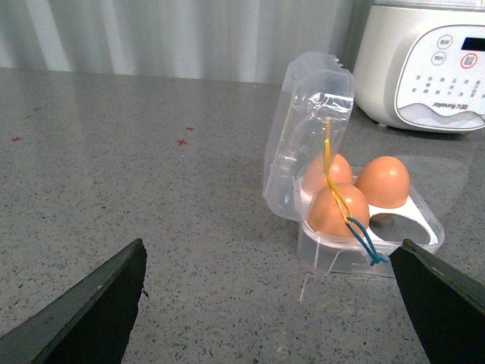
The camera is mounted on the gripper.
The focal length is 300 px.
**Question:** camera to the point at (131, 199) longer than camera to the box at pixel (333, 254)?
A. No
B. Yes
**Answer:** B

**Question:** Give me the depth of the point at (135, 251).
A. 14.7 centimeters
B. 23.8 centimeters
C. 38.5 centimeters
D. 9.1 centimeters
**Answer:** D

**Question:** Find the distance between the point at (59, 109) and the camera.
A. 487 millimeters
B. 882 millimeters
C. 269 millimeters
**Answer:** A

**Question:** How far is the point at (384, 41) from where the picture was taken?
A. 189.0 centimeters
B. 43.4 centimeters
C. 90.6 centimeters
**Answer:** B

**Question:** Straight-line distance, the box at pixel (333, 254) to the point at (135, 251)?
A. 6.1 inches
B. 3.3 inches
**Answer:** A

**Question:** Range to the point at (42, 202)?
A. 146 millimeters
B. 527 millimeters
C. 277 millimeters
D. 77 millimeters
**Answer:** C

